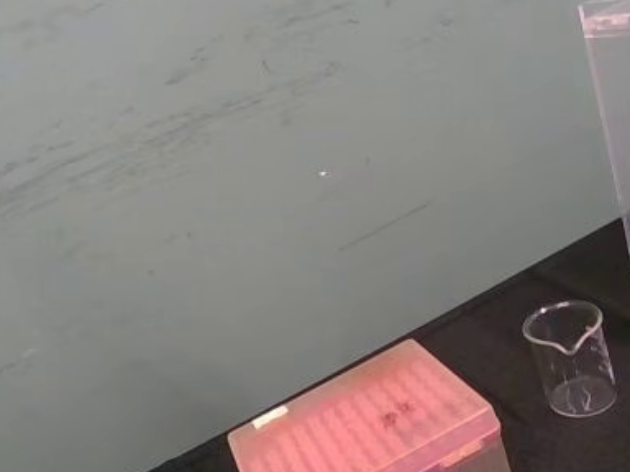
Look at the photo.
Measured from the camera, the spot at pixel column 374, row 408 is 13 inches away.
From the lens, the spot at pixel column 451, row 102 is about 28 inches away.
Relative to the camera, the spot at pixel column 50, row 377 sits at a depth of 25 inches.
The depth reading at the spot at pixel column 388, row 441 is 12 inches.
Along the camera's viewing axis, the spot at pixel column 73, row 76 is 23 inches out.
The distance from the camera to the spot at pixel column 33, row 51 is 22 inches.
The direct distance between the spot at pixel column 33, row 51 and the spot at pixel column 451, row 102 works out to 16 inches.
